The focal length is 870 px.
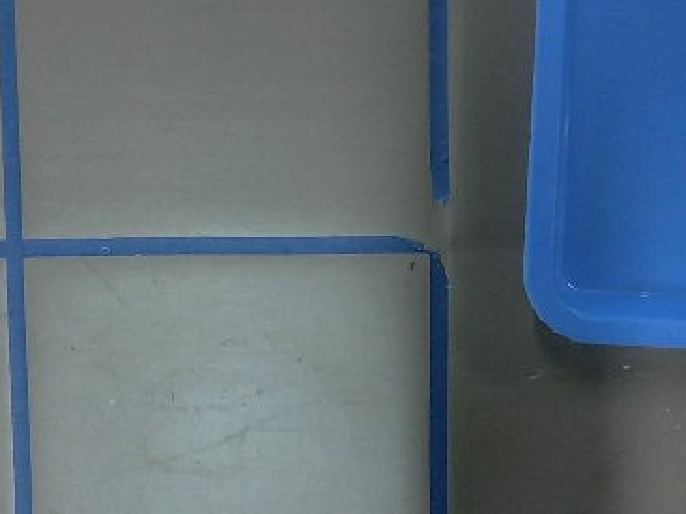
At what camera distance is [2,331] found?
0.50m

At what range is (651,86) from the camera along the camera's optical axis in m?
0.47

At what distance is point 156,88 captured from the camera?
1.583ft

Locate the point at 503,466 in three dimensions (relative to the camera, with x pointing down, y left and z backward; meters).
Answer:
(0.117, -0.090, -0.489)

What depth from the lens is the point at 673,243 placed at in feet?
1.55

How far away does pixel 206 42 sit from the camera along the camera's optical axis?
0.48 m

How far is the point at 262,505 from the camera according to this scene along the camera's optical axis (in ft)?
1.64

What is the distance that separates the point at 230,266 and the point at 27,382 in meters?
0.14

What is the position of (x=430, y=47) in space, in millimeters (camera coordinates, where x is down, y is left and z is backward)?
(-114, -48, -473)

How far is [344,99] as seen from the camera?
47.8 centimetres

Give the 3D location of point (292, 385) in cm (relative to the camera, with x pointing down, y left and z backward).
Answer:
(7.3, 2.9, -49.2)

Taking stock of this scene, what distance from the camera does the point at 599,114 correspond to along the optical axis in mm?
470

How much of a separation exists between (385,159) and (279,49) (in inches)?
3.34

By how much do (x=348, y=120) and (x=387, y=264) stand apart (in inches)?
3.26

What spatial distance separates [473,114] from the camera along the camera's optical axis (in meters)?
0.47

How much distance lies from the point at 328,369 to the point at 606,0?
0.25 metres

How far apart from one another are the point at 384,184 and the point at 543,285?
0.10 m

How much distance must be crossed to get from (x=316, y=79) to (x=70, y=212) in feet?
0.52
